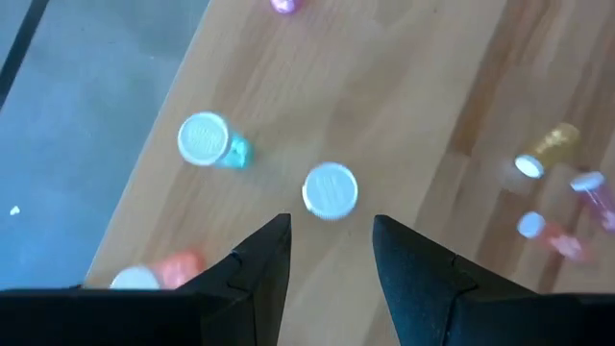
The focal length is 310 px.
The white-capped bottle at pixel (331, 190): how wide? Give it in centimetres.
2.7
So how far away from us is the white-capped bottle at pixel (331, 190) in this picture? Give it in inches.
5.9
